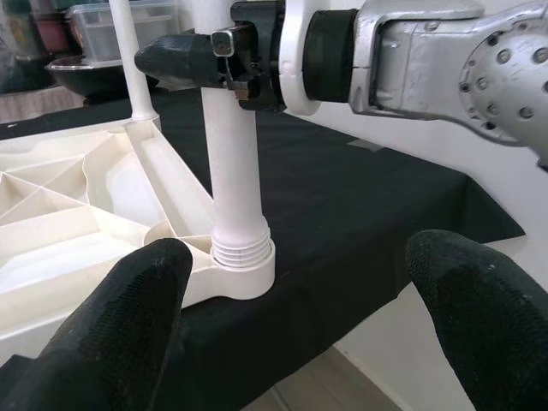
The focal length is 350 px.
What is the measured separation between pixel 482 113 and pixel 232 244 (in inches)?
8.15

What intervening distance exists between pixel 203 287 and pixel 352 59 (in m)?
0.219

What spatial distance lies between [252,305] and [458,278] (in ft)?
0.815

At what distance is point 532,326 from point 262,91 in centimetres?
17.3

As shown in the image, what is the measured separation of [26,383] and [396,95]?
7.15 inches

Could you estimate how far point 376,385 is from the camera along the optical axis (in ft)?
2.825

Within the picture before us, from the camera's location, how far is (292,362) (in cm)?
34.1

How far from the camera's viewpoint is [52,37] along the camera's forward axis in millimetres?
893

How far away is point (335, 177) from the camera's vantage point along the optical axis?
509mm

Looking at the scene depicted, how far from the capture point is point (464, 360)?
0.076 metres

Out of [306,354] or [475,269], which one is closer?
[475,269]

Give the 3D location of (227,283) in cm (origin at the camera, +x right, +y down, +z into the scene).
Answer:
(-4.3, 6.9, 30.6)

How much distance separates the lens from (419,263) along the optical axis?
0.310 ft

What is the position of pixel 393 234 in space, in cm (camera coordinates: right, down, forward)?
(13.5, 3.4, 40.3)

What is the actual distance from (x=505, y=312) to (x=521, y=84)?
122 mm

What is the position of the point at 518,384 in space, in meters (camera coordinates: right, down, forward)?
(0.043, 0.032, 0.062)

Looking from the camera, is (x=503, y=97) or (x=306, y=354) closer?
(x=503, y=97)

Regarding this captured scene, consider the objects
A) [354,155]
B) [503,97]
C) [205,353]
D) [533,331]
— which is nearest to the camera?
[533,331]

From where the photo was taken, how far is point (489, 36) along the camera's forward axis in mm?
150

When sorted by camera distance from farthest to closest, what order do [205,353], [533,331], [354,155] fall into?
[354,155]
[205,353]
[533,331]

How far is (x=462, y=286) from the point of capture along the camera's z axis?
78 millimetres

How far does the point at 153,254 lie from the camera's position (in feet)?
0.277

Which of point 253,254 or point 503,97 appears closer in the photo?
point 503,97
